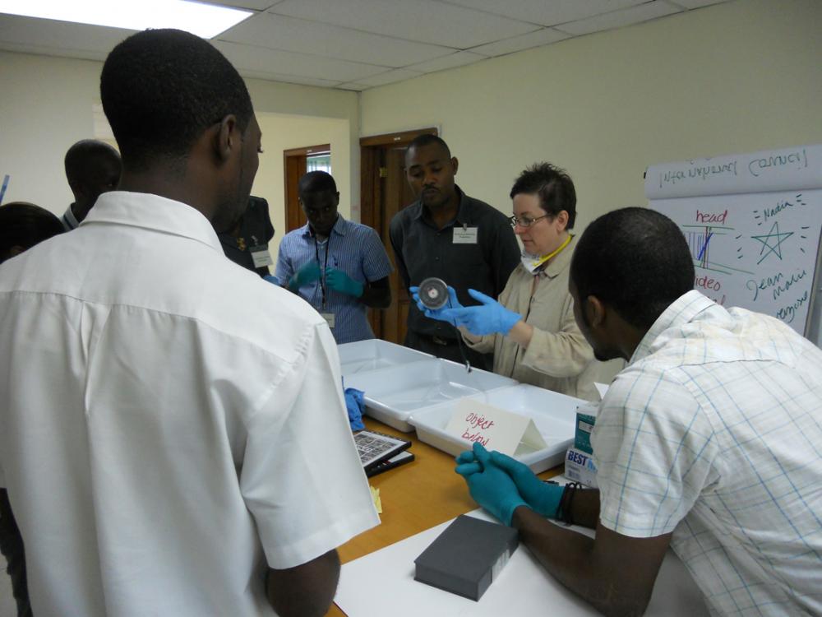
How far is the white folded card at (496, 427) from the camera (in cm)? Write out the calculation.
Endpoints: (451, 414), (546, 446)
Physical span ≈ 24.5 cm
Apparent span = √((546 − 451)² + (446 − 414)²) = 100 px
Focal length ≈ 560 px
Distance from the camera = focal length × physical span ÷ apparent span = 560 × 24.5 ÷ 100 = 137.2 cm
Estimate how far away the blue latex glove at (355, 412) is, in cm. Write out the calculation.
Endpoints: (352, 387), (358, 431)
Physical span ≈ 12.6 cm
Apparent span = √((358 − 352)² + (431 − 387)²) = 44 px
Distance from the camera = focal length × physical span ÷ apparent span = 560 × 12.6 ÷ 44 = 160.4 cm
